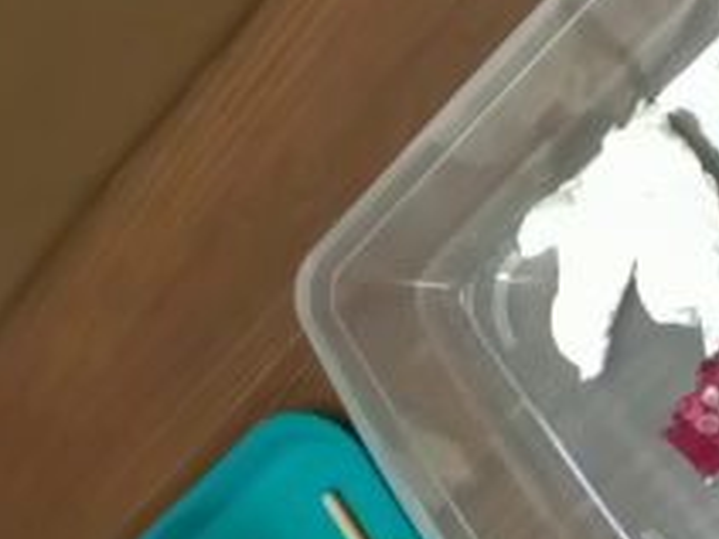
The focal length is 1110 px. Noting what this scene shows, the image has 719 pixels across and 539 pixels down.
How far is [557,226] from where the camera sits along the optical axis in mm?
445

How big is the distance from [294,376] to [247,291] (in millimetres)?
53

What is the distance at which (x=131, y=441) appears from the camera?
2.016 ft

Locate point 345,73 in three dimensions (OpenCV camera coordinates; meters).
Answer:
(-0.007, -0.097, 0.539)

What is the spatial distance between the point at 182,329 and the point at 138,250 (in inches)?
2.19

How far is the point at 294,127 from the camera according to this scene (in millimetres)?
557

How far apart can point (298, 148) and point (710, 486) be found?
0.251m

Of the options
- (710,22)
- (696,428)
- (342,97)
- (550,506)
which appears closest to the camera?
(696,428)

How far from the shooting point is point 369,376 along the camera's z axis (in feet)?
1.332

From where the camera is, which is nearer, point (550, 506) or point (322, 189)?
point (550, 506)

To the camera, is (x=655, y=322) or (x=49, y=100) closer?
(x=655, y=322)

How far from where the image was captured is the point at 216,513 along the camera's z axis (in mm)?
571

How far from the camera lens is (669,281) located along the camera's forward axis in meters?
0.408

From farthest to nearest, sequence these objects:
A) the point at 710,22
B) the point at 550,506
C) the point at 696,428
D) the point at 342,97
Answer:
1. the point at 342,97
2. the point at 550,506
3. the point at 710,22
4. the point at 696,428

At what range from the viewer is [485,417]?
1.584 ft

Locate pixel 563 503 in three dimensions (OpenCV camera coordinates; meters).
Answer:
(0.084, 0.095, 0.464)

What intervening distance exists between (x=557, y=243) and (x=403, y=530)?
150 millimetres

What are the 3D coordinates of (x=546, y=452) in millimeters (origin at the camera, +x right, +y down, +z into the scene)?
(78, 75, 469)

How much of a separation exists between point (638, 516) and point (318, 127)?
9.25 inches

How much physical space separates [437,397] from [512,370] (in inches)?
1.67

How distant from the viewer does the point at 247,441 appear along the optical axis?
1.791ft

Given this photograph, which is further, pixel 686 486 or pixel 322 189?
pixel 322 189

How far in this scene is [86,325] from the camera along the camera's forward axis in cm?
64.0
